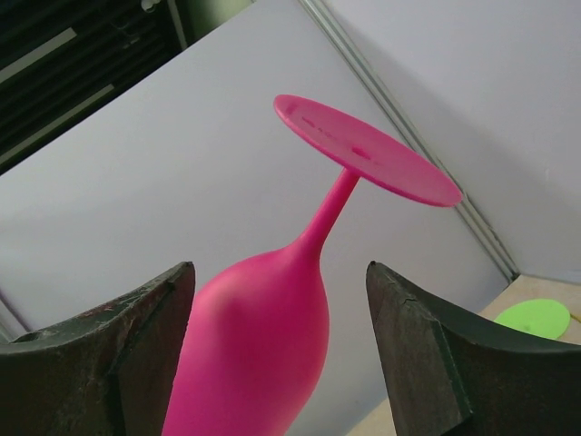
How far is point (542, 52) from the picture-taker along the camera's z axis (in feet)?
1.682

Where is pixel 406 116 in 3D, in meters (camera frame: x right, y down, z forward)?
(0.287, -0.258, 0.878)

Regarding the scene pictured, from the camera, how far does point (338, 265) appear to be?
87.4cm

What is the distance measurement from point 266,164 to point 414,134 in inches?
14.73

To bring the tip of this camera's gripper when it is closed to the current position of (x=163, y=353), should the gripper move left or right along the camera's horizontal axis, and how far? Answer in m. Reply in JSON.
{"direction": "left", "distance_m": 0.036}

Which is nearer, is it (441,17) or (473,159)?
(441,17)

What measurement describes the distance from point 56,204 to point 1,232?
0.131 metres

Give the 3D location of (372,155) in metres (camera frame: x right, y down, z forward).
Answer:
(0.030, -0.024, 0.128)

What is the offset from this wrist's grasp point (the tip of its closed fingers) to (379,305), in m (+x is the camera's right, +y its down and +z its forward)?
(0.036, 0.011, -0.018)

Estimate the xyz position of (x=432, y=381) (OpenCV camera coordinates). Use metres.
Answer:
(0.034, 0.039, 0.085)

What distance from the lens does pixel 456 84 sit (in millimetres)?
686

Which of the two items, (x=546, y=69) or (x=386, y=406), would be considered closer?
(x=546, y=69)

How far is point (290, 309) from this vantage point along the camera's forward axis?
0.489 ft

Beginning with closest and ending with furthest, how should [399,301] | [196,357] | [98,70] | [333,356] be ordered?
[399,301] → [196,357] → [333,356] → [98,70]

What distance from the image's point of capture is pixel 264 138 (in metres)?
0.857

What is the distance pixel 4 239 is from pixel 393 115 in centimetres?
94.5

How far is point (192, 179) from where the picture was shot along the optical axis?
833mm

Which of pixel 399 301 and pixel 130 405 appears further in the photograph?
pixel 399 301

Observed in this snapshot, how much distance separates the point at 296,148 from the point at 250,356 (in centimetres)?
75.8

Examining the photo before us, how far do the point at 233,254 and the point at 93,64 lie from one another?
7.168ft

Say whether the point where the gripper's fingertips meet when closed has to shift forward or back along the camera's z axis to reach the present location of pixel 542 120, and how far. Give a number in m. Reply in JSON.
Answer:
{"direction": "forward", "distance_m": 0.434}

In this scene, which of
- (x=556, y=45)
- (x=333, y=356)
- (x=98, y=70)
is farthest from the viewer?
(x=98, y=70)

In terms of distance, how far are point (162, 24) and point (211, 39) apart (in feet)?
6.721

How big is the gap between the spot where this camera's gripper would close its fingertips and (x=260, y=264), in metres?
0.013

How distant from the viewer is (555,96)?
1.775ft

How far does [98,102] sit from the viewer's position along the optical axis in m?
2.559

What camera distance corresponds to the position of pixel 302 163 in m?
0.867
